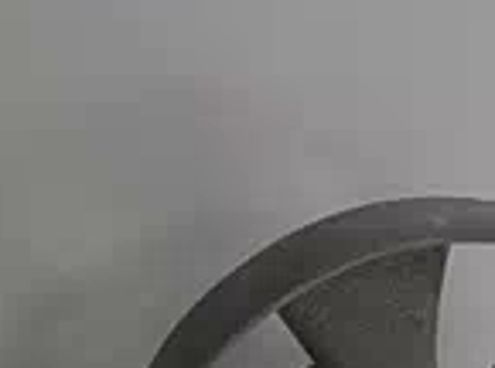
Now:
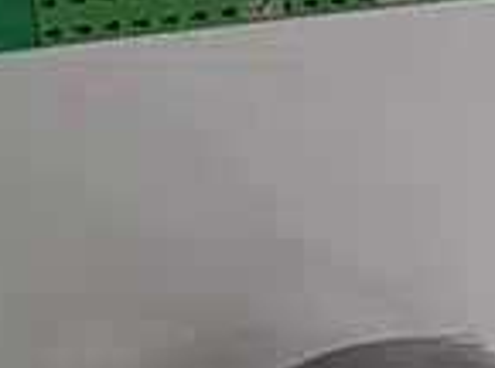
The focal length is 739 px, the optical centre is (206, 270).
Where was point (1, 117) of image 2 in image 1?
out of view
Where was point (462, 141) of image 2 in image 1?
out of view
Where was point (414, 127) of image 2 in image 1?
out of view
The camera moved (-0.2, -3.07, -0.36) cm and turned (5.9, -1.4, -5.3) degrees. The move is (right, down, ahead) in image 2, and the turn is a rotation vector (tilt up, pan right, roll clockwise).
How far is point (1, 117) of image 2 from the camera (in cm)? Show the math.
In image 1: out of view, so can't triangulate
Depth ≈ 40.0 cm
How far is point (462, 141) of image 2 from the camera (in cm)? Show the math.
In image 1: out of view, so can't triangulate
Depth ≈ 43.6 cm
